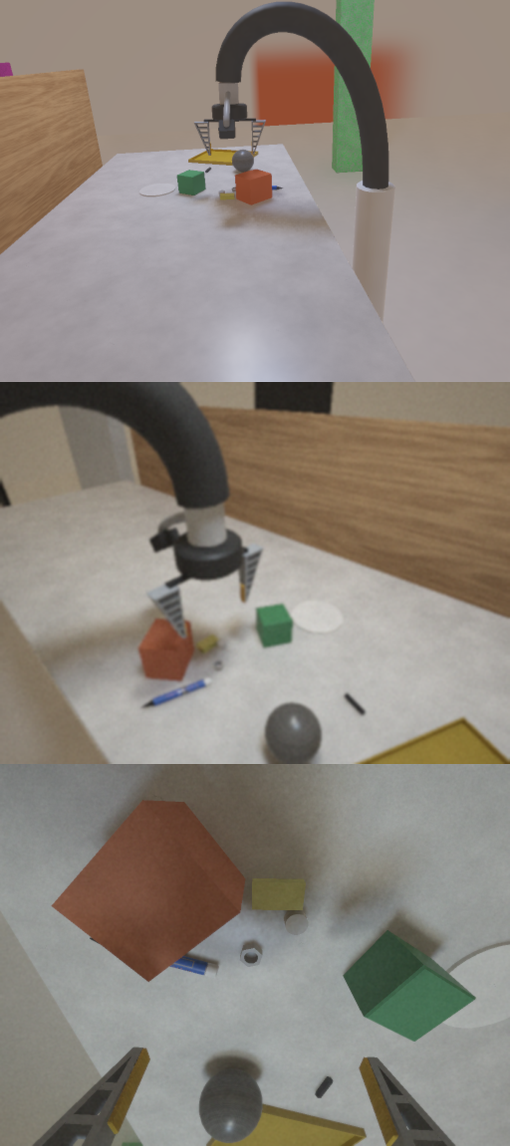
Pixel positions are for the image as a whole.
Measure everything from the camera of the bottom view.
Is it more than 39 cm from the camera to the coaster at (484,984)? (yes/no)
No.
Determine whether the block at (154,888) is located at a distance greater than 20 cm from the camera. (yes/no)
No.
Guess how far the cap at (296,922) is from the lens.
17.0 cm.
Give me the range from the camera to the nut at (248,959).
19.7 cm.
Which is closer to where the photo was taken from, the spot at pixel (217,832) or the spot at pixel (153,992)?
The spot at pixel (217,832).
